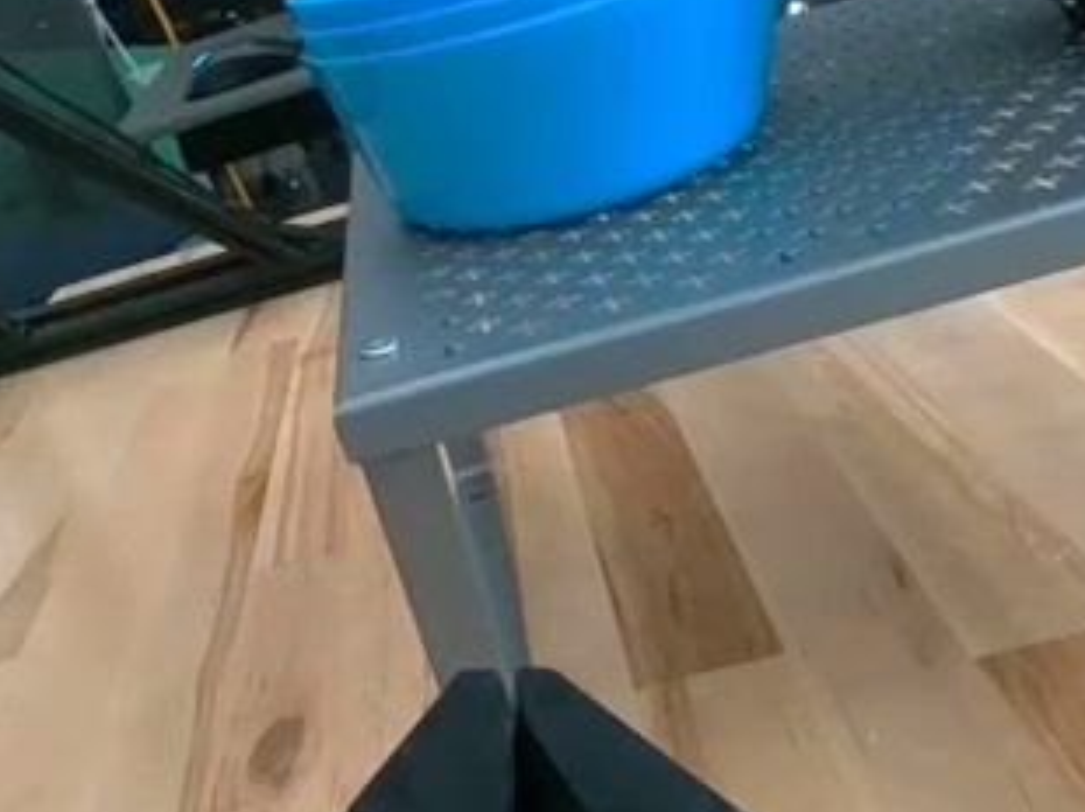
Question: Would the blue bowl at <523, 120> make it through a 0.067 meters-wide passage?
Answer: yes

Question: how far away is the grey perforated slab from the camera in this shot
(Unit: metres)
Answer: I'd say 0.229 meters.

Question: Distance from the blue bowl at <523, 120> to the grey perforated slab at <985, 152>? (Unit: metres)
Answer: My estimate is 0.094 meters.

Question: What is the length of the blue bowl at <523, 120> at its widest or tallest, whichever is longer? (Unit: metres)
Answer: Approximately 0.093 meters.

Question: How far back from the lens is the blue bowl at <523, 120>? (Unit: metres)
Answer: Roughly 0.241 meters.

